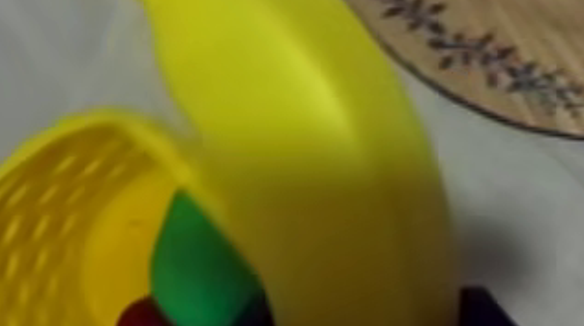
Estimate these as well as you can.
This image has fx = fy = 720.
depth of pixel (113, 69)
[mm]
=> 420 mm
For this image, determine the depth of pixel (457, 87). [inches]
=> 13.2 in
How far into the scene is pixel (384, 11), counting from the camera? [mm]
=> 343 mm
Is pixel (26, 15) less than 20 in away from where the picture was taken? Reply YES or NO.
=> YES
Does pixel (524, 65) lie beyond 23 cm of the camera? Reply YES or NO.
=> YES
